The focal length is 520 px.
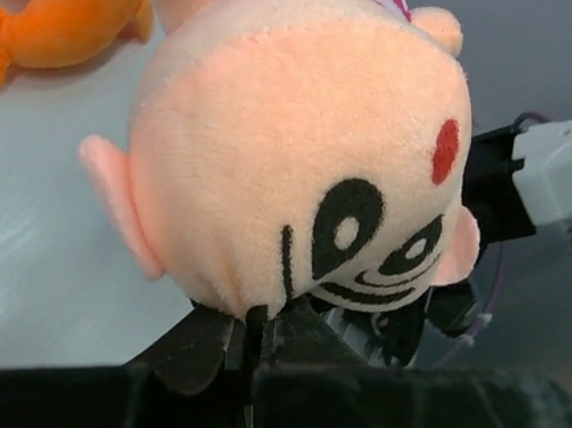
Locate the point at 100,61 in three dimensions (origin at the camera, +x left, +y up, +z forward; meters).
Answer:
(0.146, 0.120, 0.407)

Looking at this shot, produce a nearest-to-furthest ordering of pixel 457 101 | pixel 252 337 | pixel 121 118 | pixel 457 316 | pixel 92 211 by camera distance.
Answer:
pixel 252 337 < pixel 457 101 < pixel 92 211 < pixel 121 118 < pixel 457 316

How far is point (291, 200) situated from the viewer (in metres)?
0.098

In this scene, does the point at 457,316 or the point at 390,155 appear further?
the point at 457,316

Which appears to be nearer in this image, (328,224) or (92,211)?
(328,224)

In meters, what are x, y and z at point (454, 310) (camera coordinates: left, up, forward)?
(-0.164, -0.094, 0.505)

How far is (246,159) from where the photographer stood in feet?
0.314

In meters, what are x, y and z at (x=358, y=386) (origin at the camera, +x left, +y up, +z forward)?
(-0.005, -0.011, 0.033)

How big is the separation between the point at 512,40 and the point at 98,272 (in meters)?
0.546

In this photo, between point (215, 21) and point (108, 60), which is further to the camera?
point (108, 60)

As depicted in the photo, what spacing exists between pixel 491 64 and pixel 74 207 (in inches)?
21.04

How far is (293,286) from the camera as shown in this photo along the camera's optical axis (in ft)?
0.341

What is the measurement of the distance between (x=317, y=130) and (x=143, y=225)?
0.131ft

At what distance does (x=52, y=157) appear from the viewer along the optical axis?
1.139 ft

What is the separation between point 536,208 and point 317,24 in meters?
0.319

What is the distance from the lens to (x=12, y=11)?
0.374m

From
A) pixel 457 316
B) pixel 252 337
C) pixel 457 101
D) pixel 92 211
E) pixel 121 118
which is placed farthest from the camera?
pixel 457 316

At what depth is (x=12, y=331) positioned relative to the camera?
0.938 ft

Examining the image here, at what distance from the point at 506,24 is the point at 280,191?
2.029 ft

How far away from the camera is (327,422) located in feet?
0.102

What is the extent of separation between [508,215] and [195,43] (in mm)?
332

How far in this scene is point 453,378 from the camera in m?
0.033

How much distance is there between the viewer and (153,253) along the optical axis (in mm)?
107
